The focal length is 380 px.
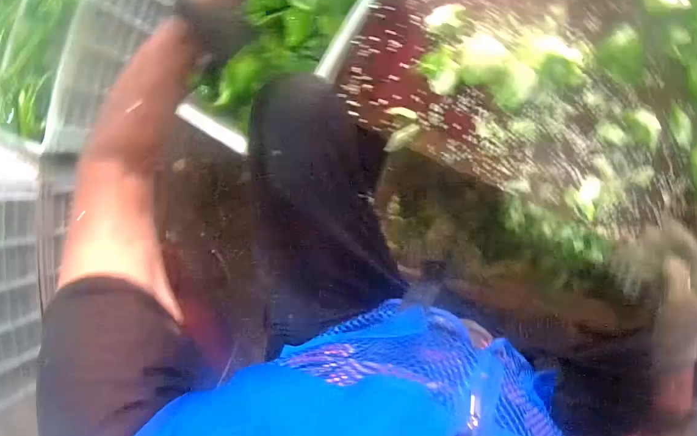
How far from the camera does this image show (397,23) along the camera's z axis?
1.416ft

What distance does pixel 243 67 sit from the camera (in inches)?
24.83

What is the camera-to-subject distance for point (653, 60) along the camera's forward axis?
1.181 ft

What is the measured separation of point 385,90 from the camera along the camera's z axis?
0.441 meters

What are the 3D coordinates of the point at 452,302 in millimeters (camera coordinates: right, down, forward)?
(129, 111, 463)

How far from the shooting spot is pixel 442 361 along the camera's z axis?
0.854 feet

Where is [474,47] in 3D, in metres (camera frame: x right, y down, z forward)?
(0.140, -0.194, 0.379)

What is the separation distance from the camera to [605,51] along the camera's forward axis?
1.173ft

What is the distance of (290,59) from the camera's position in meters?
0.605

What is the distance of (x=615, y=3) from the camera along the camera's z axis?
1.190 feet

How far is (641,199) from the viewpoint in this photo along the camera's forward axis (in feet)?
1.276
